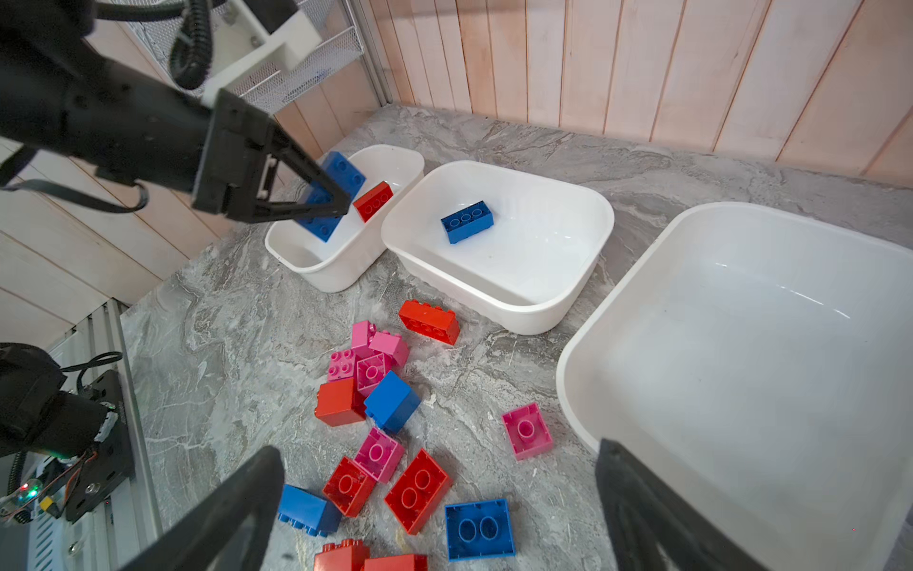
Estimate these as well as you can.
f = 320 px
1. Would the pink brick at pixel [378, 455] make it through a 3 inches-wide passage? Return a boolean.
True
2. depth of the pink square at pixel [528, 431]
(in inches) No need to be exact. Reply in plain English.
The pink square at pixel [528, 431] appears at a camera distance of 11 inches.
3. Estimate the true distance between the pink brick at pixel [378, 455] and the pink square at pixel [528, 431]. (in inches) No need to be exact. Reply in plain English.
distance from the pink brick at pixel [378, 455] to the pink square at pixel [528, 431] is roughly 5 inches
4. So how far away from us is the pink brick at pixel [378, 455] in this picture? (in inches) No need to be exact. Reply in plain English.
The pink brick at pixel [378, 455] appears at a camera distance of 11 inches.
